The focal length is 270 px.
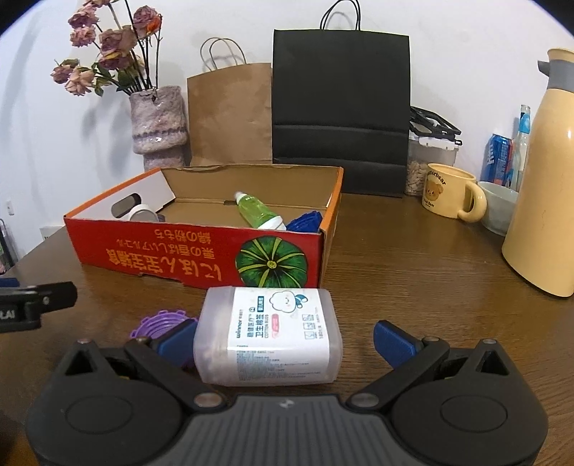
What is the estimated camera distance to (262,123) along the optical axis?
490 millimetres

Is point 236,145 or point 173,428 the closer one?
point 173,428

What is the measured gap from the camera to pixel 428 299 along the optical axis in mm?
228

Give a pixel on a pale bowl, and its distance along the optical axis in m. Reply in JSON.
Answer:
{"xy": [500, 206], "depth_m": 0.316}

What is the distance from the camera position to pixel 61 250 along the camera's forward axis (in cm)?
32.5

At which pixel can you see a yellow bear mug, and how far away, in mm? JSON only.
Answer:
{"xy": [450, 195], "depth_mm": 378}

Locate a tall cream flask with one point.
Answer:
(545, 179)

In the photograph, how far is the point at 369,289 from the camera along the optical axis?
9.64 inches

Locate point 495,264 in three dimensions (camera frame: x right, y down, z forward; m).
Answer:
(0.273, 0.007, 0.274)

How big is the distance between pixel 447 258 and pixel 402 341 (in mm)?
240

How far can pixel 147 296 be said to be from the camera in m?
0.235

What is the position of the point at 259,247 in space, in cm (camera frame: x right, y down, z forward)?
(-2.2, -0.9, 19.9)

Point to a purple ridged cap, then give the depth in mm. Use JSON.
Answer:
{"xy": [158, 321], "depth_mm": 178}

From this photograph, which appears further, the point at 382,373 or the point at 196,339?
the point at 382,373

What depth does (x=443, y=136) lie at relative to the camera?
1.335ft

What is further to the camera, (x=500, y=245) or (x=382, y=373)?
(x=500, y=245)

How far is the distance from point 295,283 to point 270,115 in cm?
41.5

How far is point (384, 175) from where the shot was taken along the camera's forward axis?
46.1 cm

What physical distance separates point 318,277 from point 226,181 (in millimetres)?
288

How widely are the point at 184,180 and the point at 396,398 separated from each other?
18.57 inches

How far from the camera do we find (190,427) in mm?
45

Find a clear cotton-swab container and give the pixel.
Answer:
(267, 341)
